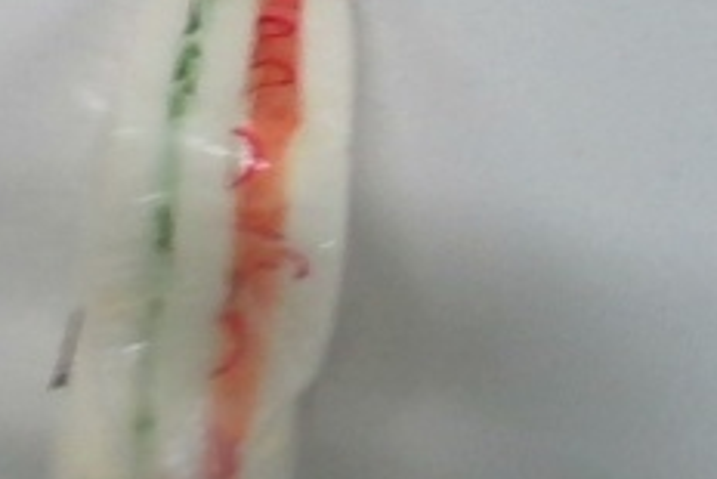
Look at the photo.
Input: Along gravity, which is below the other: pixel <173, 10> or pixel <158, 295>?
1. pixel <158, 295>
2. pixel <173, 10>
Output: 2
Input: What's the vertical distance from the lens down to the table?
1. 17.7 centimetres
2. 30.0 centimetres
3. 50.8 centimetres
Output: 2
